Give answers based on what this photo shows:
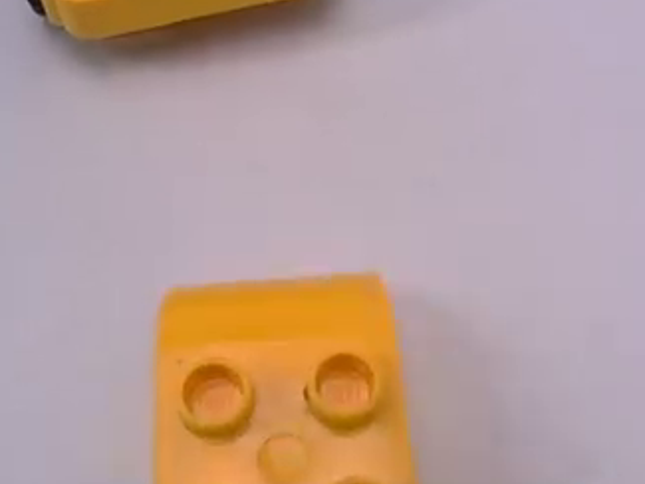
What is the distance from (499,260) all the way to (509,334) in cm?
1.3

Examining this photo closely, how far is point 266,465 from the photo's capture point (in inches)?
3.50

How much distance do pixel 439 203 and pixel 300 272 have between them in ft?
0.090

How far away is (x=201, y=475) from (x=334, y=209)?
58 mm

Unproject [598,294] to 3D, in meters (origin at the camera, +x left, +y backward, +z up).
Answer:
(-0.045, -0.127, -0.009)

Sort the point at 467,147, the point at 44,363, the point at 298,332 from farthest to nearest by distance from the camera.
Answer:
1. the point at 467,147
2. the point at 44,363
3. the point at 298,332

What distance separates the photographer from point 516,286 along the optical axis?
0.128 meters

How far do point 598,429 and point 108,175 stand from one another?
0.091m

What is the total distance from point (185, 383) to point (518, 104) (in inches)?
3.40

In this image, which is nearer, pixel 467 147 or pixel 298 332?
pixel 298 332

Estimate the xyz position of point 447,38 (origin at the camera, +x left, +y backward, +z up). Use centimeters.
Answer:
(-2.4, -15.3, 4.0)

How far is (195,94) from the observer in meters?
0.146

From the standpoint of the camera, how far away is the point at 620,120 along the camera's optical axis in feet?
0.474

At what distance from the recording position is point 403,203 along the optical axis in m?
0.135

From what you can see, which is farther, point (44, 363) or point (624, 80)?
point (624, 80)

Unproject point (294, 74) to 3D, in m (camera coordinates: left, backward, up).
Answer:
(0.005, -0.149, 0.032)

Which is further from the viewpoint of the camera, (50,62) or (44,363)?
(50,62)

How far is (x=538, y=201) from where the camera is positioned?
0.136 meters

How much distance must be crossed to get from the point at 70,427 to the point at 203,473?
0.118 ft

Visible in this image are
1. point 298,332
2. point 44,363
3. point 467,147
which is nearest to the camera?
point 298,332

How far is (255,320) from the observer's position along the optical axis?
0.099 m

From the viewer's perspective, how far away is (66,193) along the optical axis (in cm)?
13.5

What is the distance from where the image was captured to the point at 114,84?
147 millimetres
